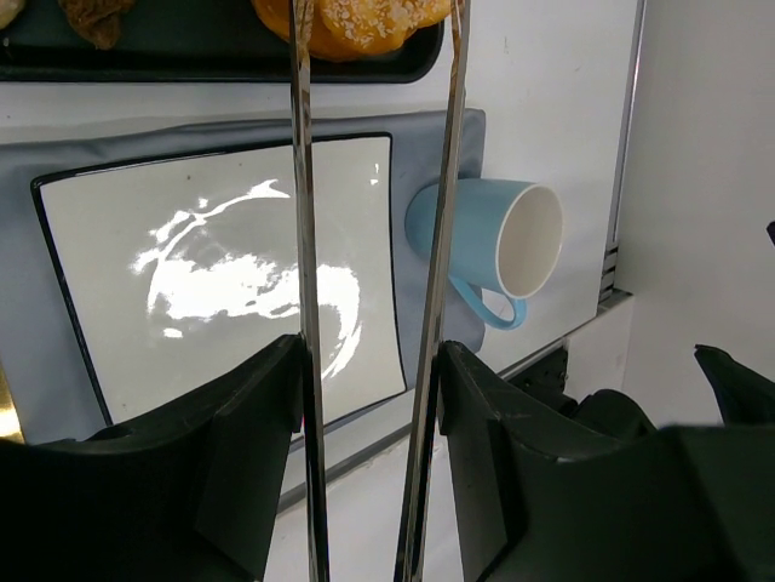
[request] If the gripper needs to retreat from the blue cup, does it go left or right from the camera's viewpoint?
[reply] Left.
[request] If an object at the centre and the black tray near 173,39 were listed from left to right, would the black tray near 173,39 be listed after or before the centre object?
[reply] Before.
[request] In an image editor, if I drag the gripper horizontally until it overlaps the blue cup, which direction, left or right, do I drag?
[reply] Right.
[request] Which half of the photo should I crop off to remove the part of the black tray near 173,39, left or right?
[reply] Left.
